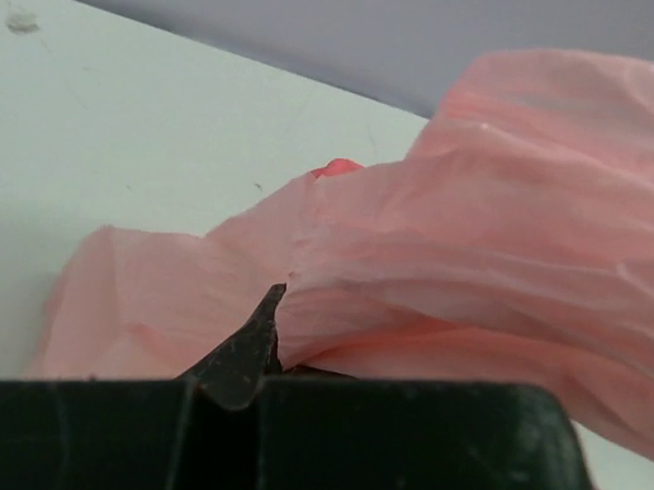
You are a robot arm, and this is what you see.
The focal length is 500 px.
Estimate the distance from the camera to the spot at (454, 47). (Unit: cm)
57.7 cm
How much extra depth does the spot at (242, 12) have over the spot at (15, 203), in cm?
13.4 cm
how far away is the spot at (572, 36) from the camera in this shot
(Unit: cm)
56.7 cm
Where along the depth axis is the spot at (228, 91), counting from the camera, in cm?
53.6 cm
Depth reading at the spot at (262, 169), in cm?
51.4 cm
Checking: how far is the spot at (628, 55) from my camera right now, in cm?
59.4 cm
how far away is the spot at (572, 36) from the spot at (242, 12)
(Unit: cm)
37.0 cm
